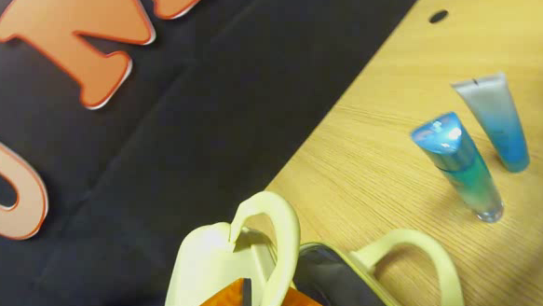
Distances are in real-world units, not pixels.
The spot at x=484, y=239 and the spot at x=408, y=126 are 26.2 cm apart.
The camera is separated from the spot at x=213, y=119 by 62.7 cm.
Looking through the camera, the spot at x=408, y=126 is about 45.5 cm away.
